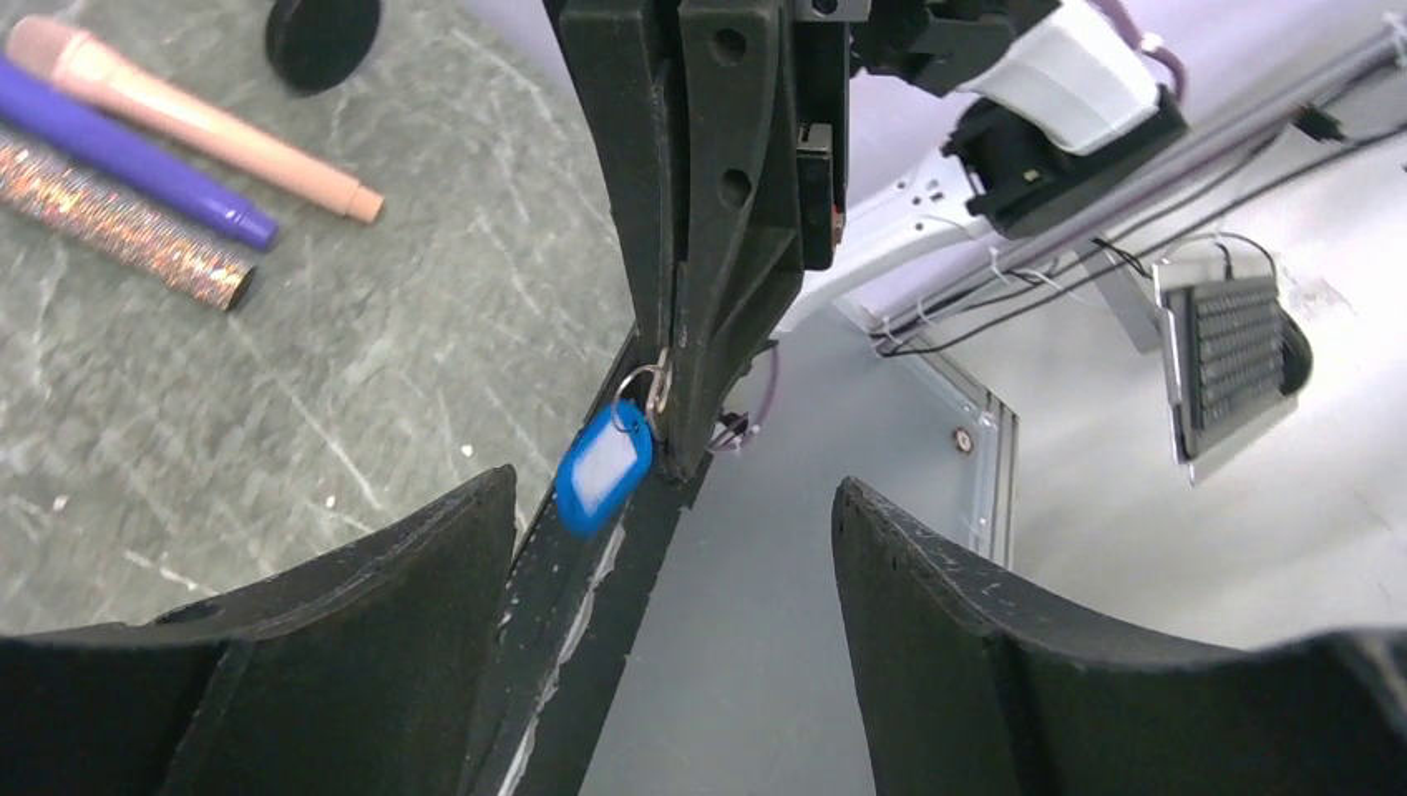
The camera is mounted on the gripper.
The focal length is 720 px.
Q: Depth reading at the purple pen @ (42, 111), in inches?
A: 18.0
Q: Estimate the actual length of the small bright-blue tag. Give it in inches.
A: 1.4
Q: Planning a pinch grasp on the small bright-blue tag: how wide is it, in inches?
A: 0.8
